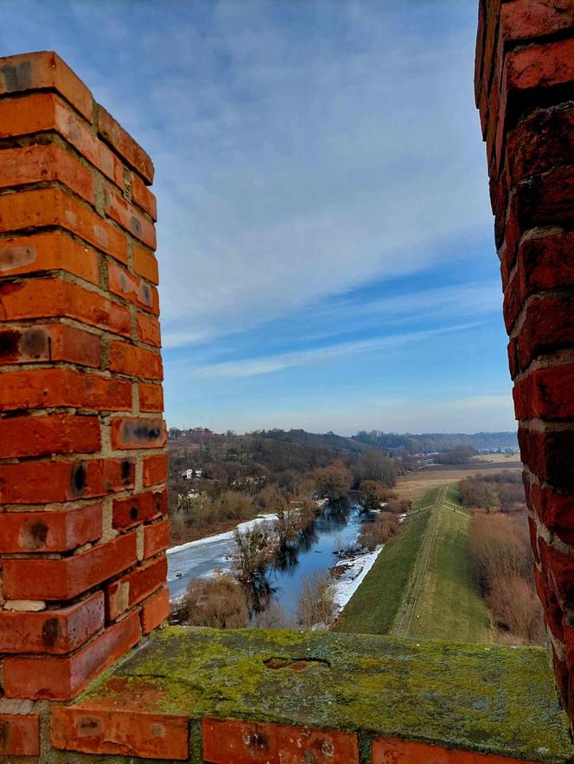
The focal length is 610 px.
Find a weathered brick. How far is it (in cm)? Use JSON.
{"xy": [276, 744], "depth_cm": 93.8}
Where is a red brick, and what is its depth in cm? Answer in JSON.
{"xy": [431, 754], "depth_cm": 92.6}
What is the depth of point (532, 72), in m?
0.920
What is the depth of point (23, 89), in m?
0.958
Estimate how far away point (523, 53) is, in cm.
92.1
